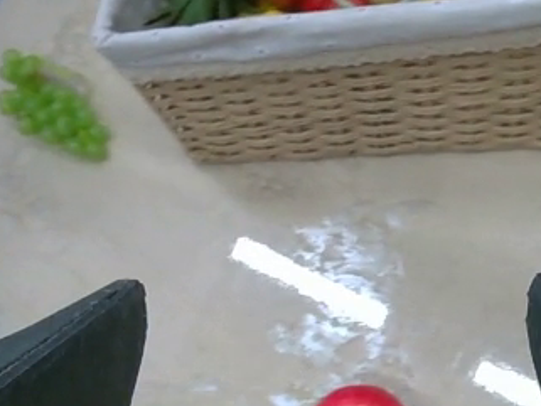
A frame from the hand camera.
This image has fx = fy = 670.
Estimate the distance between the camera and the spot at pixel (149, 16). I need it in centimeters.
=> 51.4cm
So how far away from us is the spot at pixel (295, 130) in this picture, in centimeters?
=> 54.8cm
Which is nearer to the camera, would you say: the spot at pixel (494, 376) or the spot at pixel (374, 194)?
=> the spot at pixel (494, 376)
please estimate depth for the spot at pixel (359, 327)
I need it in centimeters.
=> 51.4cm
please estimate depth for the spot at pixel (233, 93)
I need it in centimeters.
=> 51.0cm
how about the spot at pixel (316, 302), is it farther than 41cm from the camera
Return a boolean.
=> true
